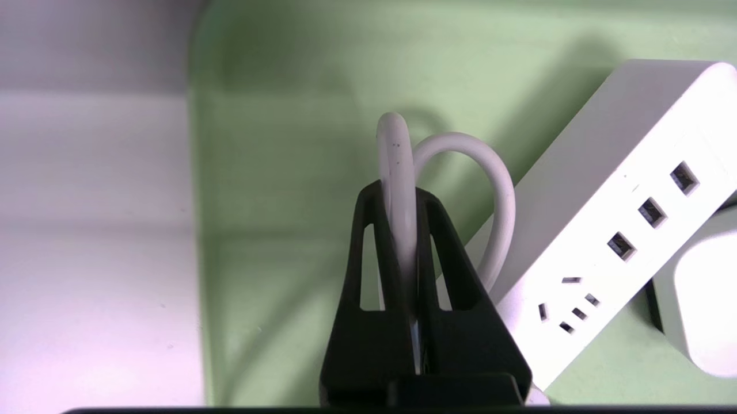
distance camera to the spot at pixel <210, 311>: 16 cm
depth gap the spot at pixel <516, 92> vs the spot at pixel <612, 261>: 2 cm
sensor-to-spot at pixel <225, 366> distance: 16 cm
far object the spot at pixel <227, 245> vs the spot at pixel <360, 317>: The spot at pixel <227, 245>
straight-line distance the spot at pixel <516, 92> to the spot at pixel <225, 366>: 17 cm
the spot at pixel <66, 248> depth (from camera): 15 cm
